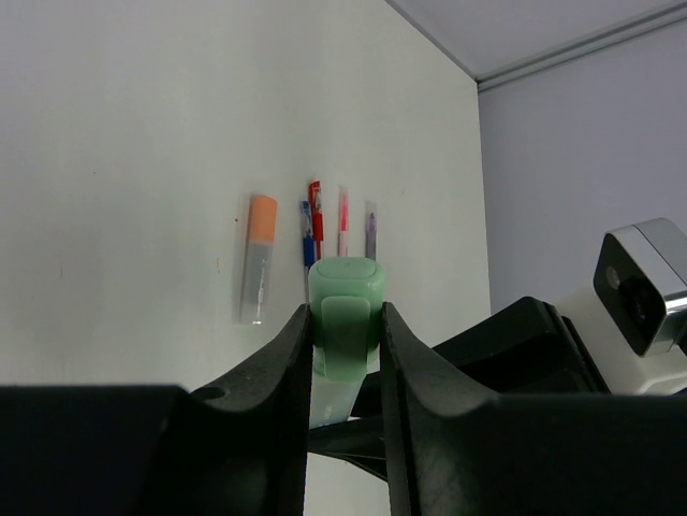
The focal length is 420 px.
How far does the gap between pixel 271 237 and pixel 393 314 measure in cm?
27.4

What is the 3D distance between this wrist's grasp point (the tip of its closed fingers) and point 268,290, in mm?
262

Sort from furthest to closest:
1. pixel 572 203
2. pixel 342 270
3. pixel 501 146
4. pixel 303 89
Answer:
pixel 501 146
pixel 572 203
pixel 303 89
pixel 342 270

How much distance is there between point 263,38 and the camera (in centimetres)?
42.2

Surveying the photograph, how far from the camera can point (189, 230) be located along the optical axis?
1.128 feet

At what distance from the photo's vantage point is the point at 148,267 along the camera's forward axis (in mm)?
316

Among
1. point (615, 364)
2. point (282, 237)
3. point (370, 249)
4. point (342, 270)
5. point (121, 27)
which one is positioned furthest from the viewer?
point (370, 249)

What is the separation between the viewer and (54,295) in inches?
10.59

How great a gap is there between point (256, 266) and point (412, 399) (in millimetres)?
323

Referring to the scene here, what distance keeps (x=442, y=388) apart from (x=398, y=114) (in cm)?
58.0

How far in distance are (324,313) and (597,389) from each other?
12.1cm

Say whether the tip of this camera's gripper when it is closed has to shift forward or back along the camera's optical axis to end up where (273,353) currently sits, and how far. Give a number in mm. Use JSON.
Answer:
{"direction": "back", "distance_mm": 50}

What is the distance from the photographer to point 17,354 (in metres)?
0.252

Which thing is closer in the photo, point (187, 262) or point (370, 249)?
point (187, 262)

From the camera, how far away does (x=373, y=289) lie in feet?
0.424

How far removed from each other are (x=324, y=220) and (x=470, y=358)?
300mm

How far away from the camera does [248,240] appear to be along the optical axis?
0.385 m

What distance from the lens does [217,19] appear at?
1.252 ft

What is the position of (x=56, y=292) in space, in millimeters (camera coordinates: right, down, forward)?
(-190, 21, 270)

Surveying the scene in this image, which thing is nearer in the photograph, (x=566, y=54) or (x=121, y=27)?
(x=121, y=27)

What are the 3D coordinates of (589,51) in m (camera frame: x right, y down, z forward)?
(0.440, -0.383, 0.763)

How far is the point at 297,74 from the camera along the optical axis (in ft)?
1.489

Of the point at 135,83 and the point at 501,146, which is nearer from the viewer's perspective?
the point at 135,83

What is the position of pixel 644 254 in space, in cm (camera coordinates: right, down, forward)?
(11.1, -0.2, 15.7)

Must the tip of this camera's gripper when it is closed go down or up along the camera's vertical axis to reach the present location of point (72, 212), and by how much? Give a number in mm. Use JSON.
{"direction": "up", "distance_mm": 51}

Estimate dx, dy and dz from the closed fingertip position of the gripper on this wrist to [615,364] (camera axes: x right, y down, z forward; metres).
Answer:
(0.115, 0.026, 0.027)

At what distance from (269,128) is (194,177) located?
10.4 cm
